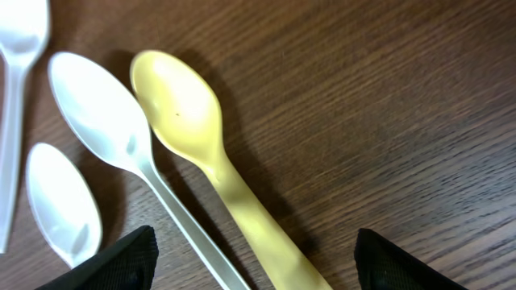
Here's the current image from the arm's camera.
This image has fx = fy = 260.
Question: from the fingertips, is the white plastic spoon seen at (99, 107) under 0.17 metres away
Options: Yes | No
Answer: Yes

Question: how much further forward from fingertips to the yellow spoon seen at (176, 97)
Options: 0.102 metres | 0.048 metres
Answer: 0.048 metres

Question: Relative move from jaws to the white utensil handle seen at (14, 72)?
Options: left by 0.130 metres, down by 0.048 metres and forward by 0.070 metres | right by 0.130 metres, down by 0.048 metres and forward by 0.070 metres | left by 0.130 metres, up by 0.048 metres and forward by 0.070 metres | right by 0.130 metres, up by 0.048 metres and forward by 0.070 metres
Answer: left by 0.130 metres, up by 0.048 metres and forward by 0.070 metres

Question: Find the gripper-frame vertical offset from the pointing axis to the yellow spoon seen at (176, 97).
Options: down by 0.040 metres | up by 0.040 metres
Answer: up by 0.040 metres

Question: With respect to the gripper, is the yellow spoon seen at (176, 97) located on the left or on the right?
Options: right | left
Answer: left

